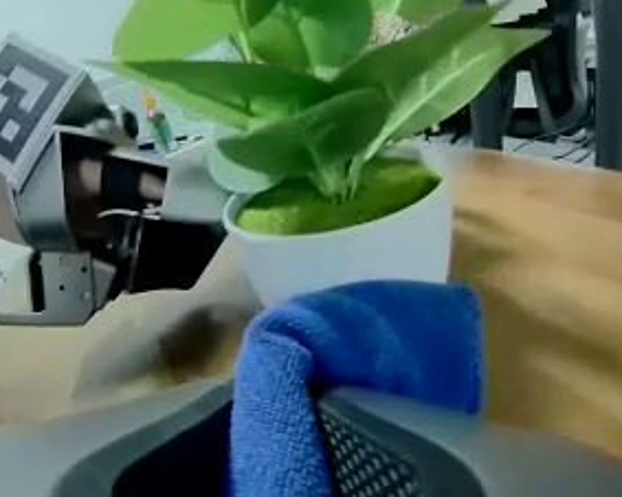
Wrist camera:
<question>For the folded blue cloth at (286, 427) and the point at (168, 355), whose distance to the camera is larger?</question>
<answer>That would be the point at (168, 355).</answer>
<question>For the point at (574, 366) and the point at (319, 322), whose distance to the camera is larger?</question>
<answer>That would be the point at (574, 366).</answer>
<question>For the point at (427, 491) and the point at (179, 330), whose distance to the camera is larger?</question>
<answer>That would be the point at (179, 330).</answer>
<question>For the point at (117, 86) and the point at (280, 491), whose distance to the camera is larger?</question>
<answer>That would be the point at (117, 86).</answer>
